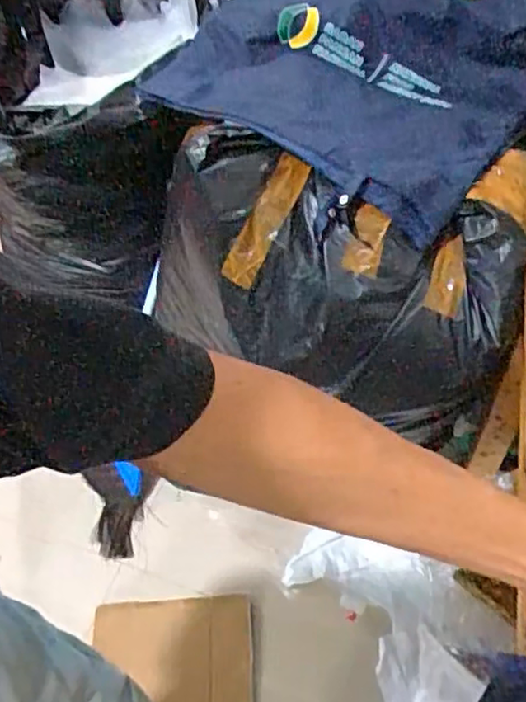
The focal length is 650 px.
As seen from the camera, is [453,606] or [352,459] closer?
[352,459]

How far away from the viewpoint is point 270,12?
1018 millimetres

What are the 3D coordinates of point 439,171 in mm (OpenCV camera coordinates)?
(231, -235, 833)

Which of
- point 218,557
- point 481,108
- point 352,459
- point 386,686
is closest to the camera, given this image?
point 352,459

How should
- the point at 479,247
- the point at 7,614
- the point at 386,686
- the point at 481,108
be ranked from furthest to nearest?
the point at 386,686
the point at 481,108
the point at 479,247
the point at 7,614

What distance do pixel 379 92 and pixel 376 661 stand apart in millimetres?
992

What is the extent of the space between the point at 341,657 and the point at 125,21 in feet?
4.50

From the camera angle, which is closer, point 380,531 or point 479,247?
point 380,531

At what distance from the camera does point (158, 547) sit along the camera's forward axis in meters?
1.37

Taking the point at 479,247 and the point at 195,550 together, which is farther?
the point at 195,550

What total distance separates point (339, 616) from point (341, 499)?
40.08 inches

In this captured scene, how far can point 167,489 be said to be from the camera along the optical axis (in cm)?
143.4

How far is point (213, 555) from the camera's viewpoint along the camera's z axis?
53.51 inches

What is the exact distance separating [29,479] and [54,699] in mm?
787

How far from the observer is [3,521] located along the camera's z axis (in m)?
1.43

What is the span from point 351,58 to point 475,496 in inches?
33.82

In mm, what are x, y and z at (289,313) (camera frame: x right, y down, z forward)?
(36, -51, 864)

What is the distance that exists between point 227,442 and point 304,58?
867 mm

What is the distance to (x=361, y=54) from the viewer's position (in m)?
1.00

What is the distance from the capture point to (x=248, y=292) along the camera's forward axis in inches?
34.41

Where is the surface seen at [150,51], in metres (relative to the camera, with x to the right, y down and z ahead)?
(-0.241, -0.642, 1.367)

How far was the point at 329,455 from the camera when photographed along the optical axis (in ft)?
1.05

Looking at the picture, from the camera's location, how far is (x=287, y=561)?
4.329 feet
